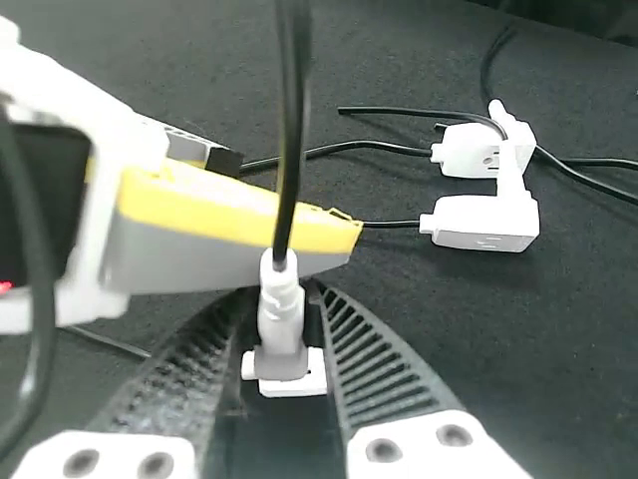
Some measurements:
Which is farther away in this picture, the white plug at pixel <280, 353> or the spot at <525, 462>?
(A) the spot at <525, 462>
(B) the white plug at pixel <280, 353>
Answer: A
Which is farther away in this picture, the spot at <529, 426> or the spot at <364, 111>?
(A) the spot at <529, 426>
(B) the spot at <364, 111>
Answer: B
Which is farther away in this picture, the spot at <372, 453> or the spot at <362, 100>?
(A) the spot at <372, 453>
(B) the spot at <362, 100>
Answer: B
